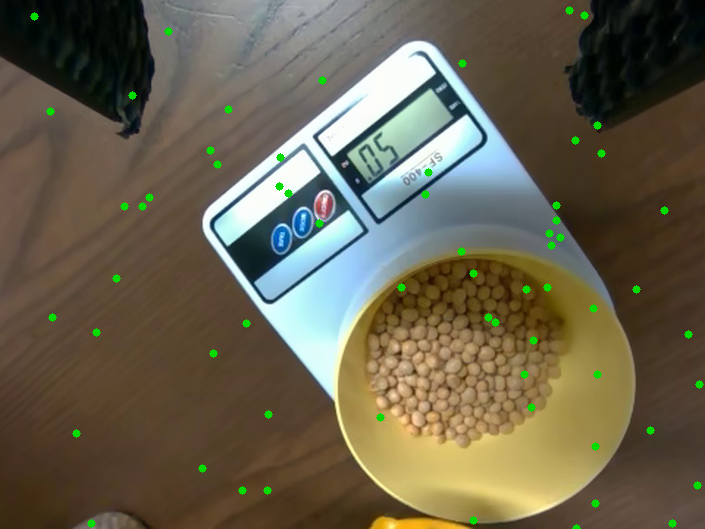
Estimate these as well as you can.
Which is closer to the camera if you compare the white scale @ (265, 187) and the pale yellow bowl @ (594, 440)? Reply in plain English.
Looking at the white scale @ (265, 187) and the pale yellow bowl @ (594, 440), what sits nearer the lens is the pale yellow bowl.
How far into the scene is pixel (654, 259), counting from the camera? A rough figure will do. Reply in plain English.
The camera is separated from pixel (654, 259) by 25 cm.
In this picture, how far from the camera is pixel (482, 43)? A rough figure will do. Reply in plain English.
The depth at pixel (482, 43) is 24 cm.
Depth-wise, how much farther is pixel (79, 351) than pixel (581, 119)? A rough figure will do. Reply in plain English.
Depth-wise, pixel (79, 351) exceeds pixel (581, 119) by 6 cm.
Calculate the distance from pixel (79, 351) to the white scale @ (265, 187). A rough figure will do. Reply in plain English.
The vector from pixel (79, 351) to the white scale @ (265, 187) has a length of 16 cm.
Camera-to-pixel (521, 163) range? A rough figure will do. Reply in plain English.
Pixel (521, 163) lies at roughly 23 cm from the camera.
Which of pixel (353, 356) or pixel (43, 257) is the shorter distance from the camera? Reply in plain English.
For pixel (353, 356) versus pixel (43, 257), closer to the camera is pixel (353, 356).
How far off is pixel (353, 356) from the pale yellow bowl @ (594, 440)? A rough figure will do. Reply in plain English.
As the crow flies, the pale yellow bowl @ (594, 440) to pixel (353, 356) is 10 cm.
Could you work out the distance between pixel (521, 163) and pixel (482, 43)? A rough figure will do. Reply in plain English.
The segment joining pixel (521, 163) and pixel (482, 43) has a length of 7 cm.
